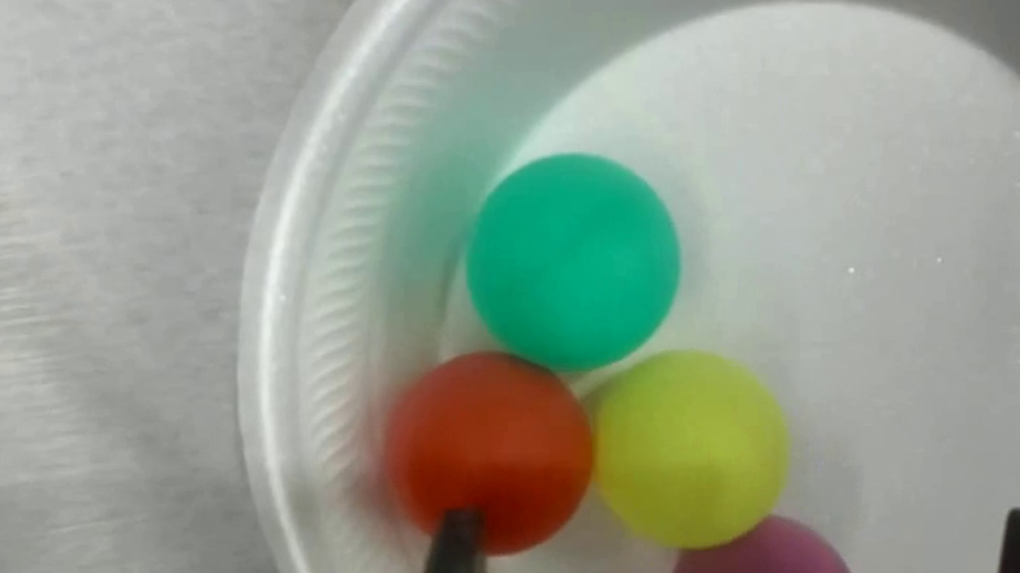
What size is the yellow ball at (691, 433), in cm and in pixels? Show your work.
True size ≈ 3.7 cm
Opposite edges: (691, 352), (691, 547)
Size in pixels = 547 − 352 = 195 px
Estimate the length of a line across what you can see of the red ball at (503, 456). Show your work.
True size ≈ 3.9 cm
Opposite edges: (390, 414), (587, 487)
Size in pixels = √((587 − 390)² + (487 − 414)²) = 210 px
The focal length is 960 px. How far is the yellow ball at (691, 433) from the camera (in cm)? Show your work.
Depth = focal length × true size ÷ size in pixels = 960 × 3.7 ÷ 195 = 18.2 cm
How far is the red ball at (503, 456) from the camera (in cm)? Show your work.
Depth = focal length × true size ÷ size in pixels = 960 × 3.9 ÷ 210 = 17.8 cm
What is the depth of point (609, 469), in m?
0.179
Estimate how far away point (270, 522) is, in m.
0.174
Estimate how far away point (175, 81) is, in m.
0.183
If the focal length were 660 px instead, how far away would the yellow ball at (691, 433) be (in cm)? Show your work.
Depth = focal length × true size ÷ size in pixels = 660 × 3.7 ÷ 195 = 12.5 cm
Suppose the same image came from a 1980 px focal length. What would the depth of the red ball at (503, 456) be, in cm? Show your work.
Depth = focal length × true size ÷ size in pixels = 1980 × 3.9 ÷ 210 = 36.8 cm
